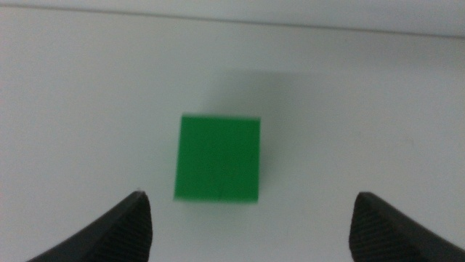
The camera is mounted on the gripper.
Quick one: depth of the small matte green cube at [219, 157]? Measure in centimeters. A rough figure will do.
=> about 20cm
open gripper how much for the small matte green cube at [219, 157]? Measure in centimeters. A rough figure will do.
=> about 5cm
